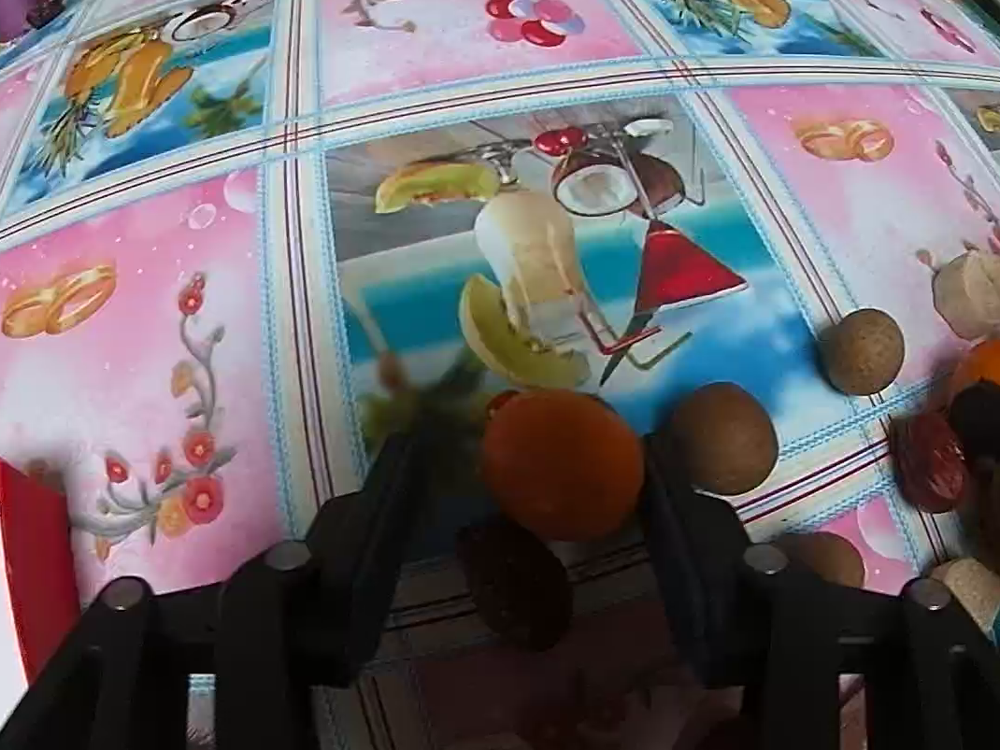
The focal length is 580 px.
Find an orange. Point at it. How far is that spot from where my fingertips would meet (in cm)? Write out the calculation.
Where the fingertips would meet: at (522, 455), depth ~ 13.1 cm
Orange: at (564, 467), depth ~ 9.8 cm
Ahead = object depth - fingertip depth = 9.8 - 13.1 = -3.3 cm
Right of the fingertips ~ 0.7 cm
Down from the fingertips ~ -0.6 cm
Total distance = sqrt(ahead**2 + right**2 + down**2) = sqrt((-3.3)**2 + 0.7**2 + (-0.6)**2) = 3.4 cm
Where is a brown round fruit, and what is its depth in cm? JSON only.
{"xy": [724, 433], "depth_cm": 11.2}
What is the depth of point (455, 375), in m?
0.137
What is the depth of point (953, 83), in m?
0.231
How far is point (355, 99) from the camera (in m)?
0.187
